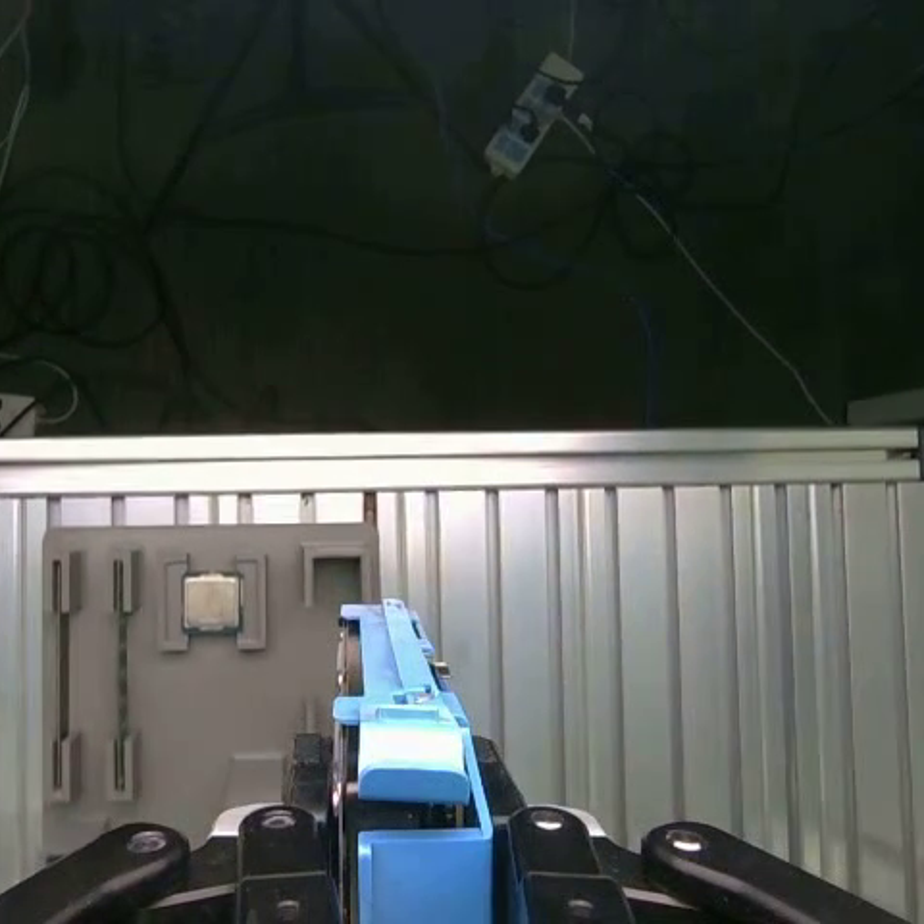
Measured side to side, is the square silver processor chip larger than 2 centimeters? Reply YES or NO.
YES
